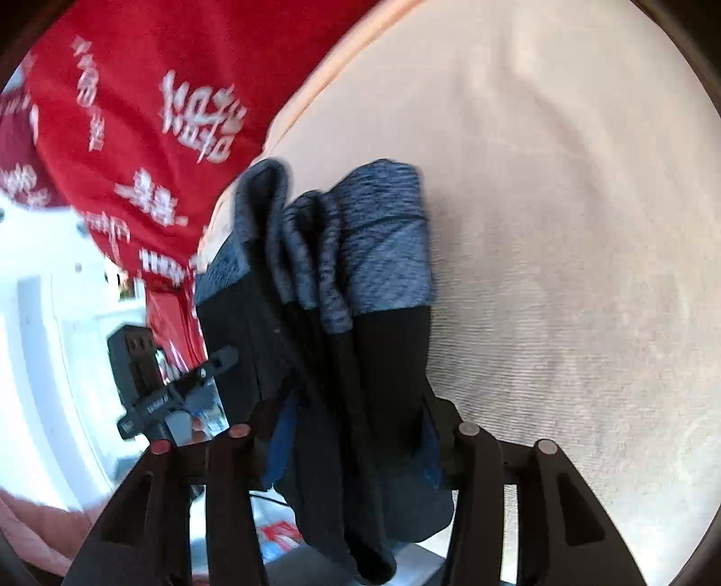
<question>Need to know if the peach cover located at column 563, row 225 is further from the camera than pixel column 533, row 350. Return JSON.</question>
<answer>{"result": false}</answer>
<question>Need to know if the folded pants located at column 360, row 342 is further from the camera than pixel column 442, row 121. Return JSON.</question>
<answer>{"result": false}</answer>
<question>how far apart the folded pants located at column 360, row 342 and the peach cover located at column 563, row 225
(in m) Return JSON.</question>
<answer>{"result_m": 0.106}</answer>
